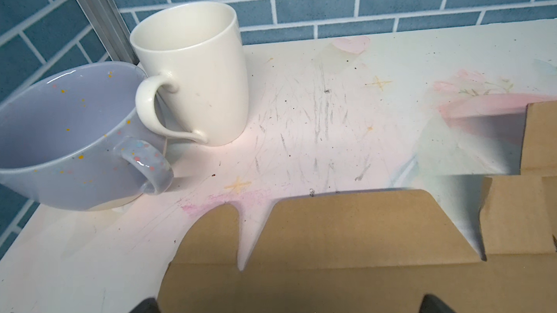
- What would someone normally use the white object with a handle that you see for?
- It is normally used for drinking hot drinks such as coffee or tea.
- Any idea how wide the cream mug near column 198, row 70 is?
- 0.079 meters.
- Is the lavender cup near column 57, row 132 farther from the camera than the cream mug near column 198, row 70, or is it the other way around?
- The lavender cup.
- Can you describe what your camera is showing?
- Two mugs stand on a scuffed, paint-stained white surface beside a cut piece of brown cardboard, with a blue brick-patterned wall behind.
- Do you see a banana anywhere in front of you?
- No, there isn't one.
